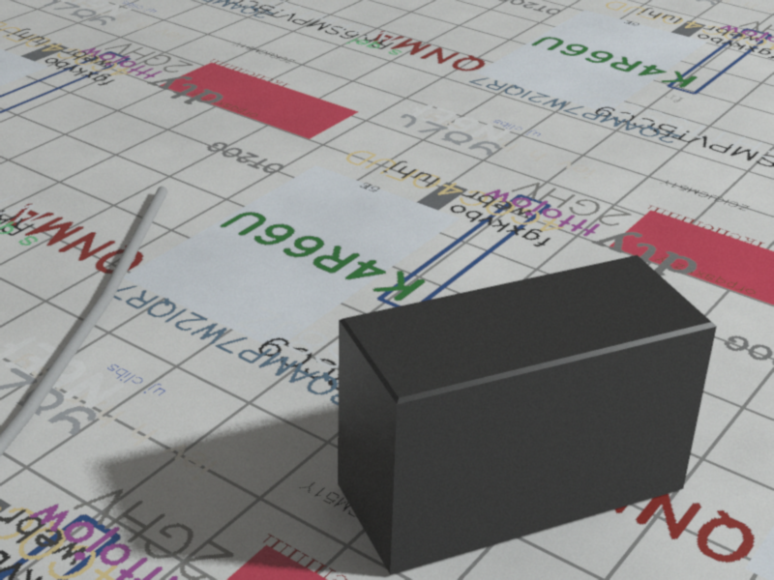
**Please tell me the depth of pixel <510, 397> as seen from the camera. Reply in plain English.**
Its depth is about 13.3in.

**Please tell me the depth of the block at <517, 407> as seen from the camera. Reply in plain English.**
About 13.4in.

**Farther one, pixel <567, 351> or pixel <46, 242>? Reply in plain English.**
That would be pixel <46, 242>.

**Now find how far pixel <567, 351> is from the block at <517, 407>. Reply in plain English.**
My estimate is 0.8in.

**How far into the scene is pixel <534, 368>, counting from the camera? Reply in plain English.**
It's 13.2in away.

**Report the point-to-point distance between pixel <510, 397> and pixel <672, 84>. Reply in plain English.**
Estimated: 14.2in.

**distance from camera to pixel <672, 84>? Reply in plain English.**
Maybe 25.7in.

